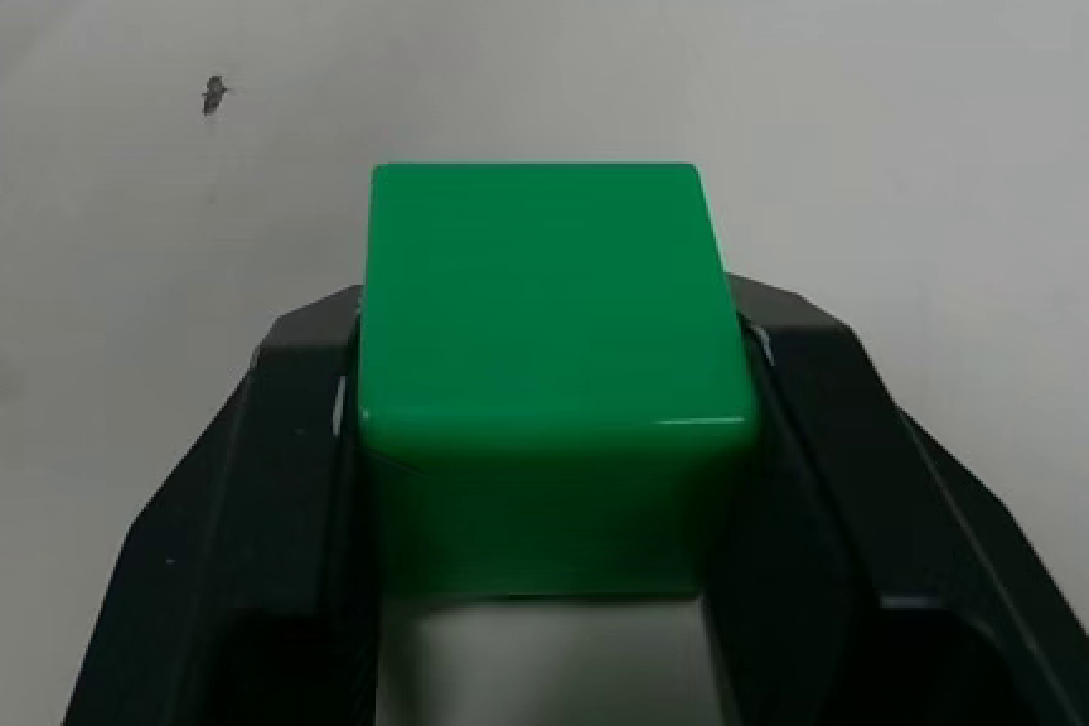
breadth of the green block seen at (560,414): 2.8 centimeters.
